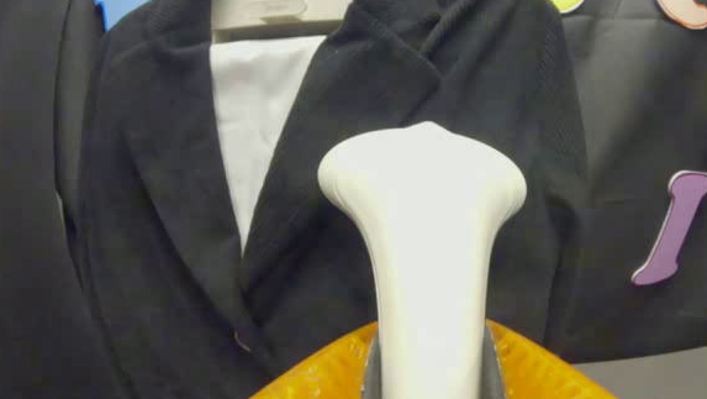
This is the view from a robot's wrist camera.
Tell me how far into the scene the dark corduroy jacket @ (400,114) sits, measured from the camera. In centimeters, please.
22.0 centimeters
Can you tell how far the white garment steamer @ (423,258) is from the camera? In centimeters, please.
12.8 centimeters
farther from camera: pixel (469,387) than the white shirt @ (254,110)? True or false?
False
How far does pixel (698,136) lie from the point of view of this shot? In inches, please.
22.2 inches
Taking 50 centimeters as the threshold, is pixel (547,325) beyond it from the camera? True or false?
False
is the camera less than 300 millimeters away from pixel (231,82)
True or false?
True
